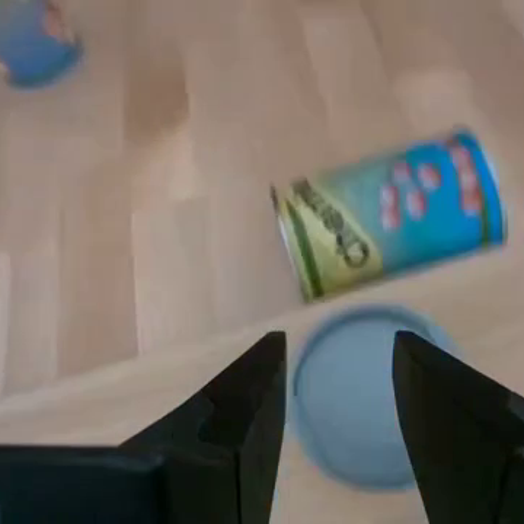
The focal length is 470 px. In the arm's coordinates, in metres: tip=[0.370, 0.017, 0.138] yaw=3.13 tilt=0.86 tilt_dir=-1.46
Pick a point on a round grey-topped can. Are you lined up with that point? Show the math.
Round grey-topped can: at (366, 405)
Going straight down, the gripper lands at: (350, 410)
Gap right in the picture ≈ 0.005 m
Gap up in the picture ≈ 0.002 m
Picture right, in the arm's axes = (cos(yaw), sin(yaw)) = (cos(3.13), sin(3.13)) = (-1.000, 0.012)
Picture up, in the arm's axes = (-sin(yaw), cos(yaw)) = (-0.012, -1.000)
Move = gap right × picture right + gap up × picture up = 0.005 × (-1.000, 0.012) + 0.002 × (-0.012, -1.000) = (-0.005, -0.002) m
Target = tip + move = (0.370, 0.017) + (-0.005, -0.002) = (0.365, 0.015) m
Distance to move = √((-0.005)² + (-0.002)²) = 0.005 m
Lined up (within 0.02 m)? 0.005 < 0.02, so yes
